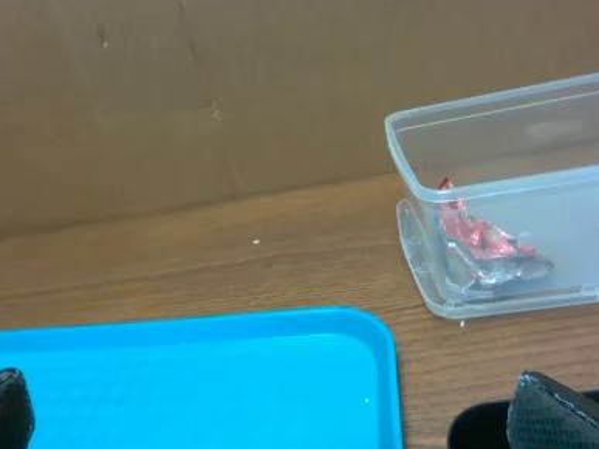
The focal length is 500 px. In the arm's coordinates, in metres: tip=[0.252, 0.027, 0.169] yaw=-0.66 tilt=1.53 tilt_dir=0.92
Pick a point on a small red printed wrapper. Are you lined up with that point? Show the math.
Small red printed wrapper: at (494, 260)
Spot straight below the gripper: below the image
Offset right in the image: about 0.130 m
Offset up in the image: about 0.236 m
Image right, in the arm's axes = (cos(yaw), sin(yaw)) = (cos(-0.66), sin(-0.66)) = (0.790, -0.613)
Image up, in the arm's axes = (-sin(yaw), cos(yaw)) = (0.613, 0.790)
Move = offset right * image right + offset up * image up = 0.130 * (0.790, -0.613) + 0.236 * (0.613, 0.790) = (0.247, 0.107) m
Target = tip + move = (0.252, 0.027) + (0.247, 0.107) = (0.499, 0.134) m
Length of the move = sqrt(0.247^2 + 0.107^2) = 0.269 m
Lined up (within 0.02 m)? 0.269 >= 0.02, so no
